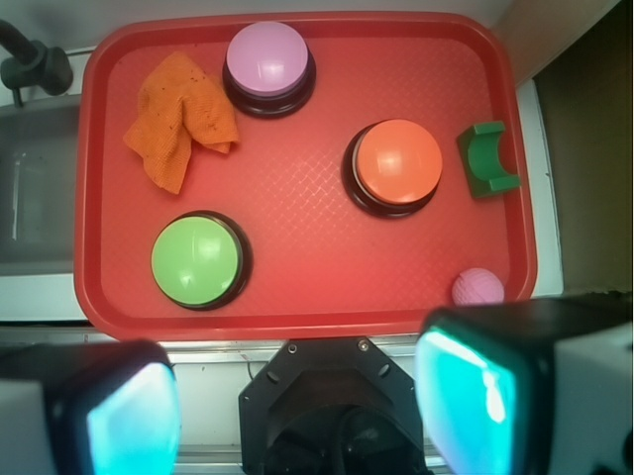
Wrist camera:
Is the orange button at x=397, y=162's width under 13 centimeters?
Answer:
Yes.
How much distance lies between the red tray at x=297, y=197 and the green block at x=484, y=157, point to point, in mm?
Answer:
About 177 millimeters.
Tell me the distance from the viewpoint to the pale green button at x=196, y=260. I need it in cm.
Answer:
About 25.0 centimeters.
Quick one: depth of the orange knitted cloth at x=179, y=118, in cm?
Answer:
About 27.5 centimeters.
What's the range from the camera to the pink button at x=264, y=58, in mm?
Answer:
About 282 millimeters.
